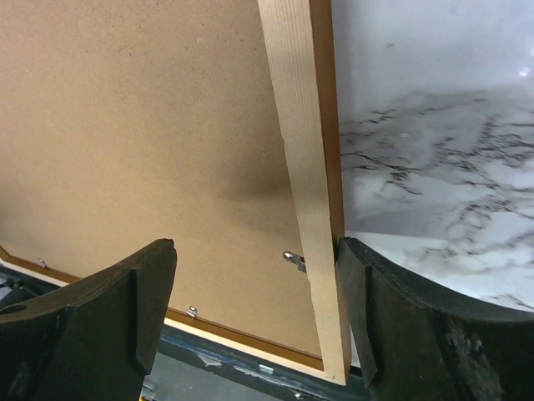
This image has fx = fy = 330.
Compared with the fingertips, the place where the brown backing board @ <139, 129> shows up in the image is higher.
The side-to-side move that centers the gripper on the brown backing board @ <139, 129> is 5.9 centimeters to the left.
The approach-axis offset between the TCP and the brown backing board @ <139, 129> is 5.5 centimeters.
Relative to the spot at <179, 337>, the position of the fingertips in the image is higher.
